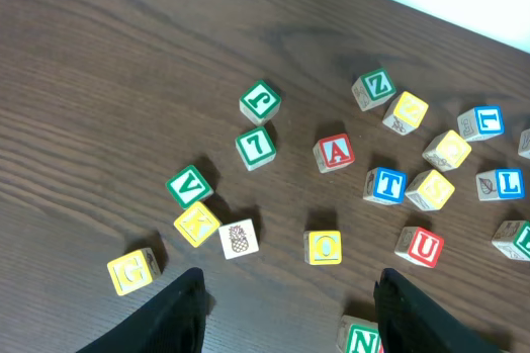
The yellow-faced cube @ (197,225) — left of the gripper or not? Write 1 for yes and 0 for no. 1
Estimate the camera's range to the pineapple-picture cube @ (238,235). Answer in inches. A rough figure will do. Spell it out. twelve inches
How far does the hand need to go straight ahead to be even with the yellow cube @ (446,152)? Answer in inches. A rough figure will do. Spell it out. nine inches
